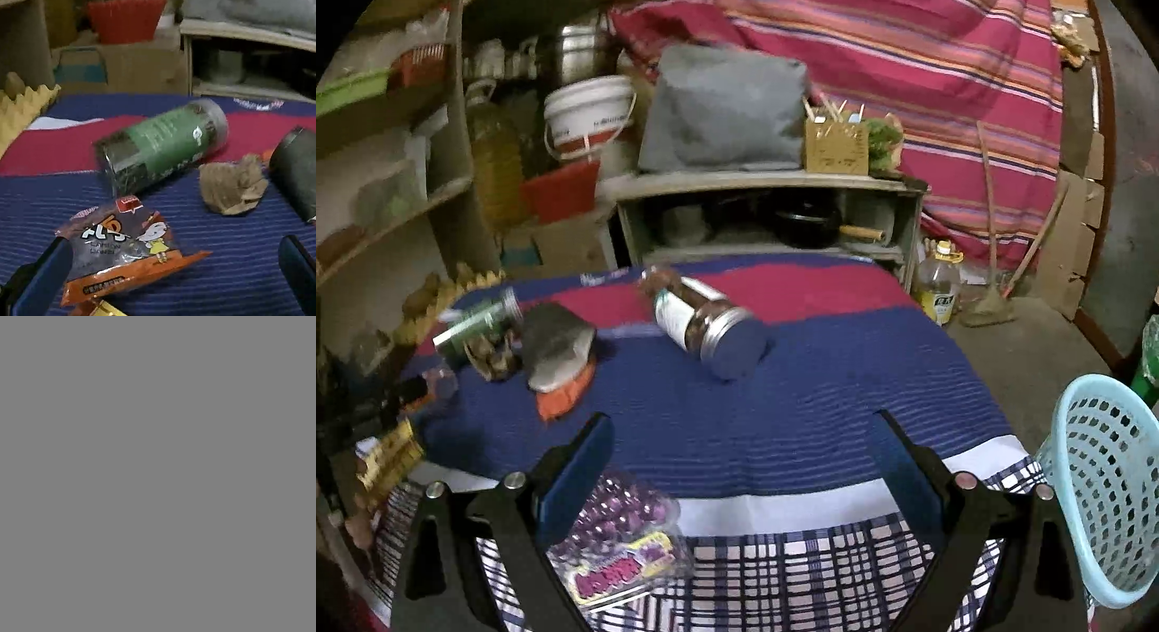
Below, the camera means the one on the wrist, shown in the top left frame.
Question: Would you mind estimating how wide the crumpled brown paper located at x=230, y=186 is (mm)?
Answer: 44 mm

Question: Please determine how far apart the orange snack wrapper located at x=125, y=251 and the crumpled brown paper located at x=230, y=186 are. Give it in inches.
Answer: 4.0 in

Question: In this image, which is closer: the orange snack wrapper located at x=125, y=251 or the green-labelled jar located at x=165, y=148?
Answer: The orange snack wrapper

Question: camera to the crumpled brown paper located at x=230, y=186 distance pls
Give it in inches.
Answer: 7.8 in

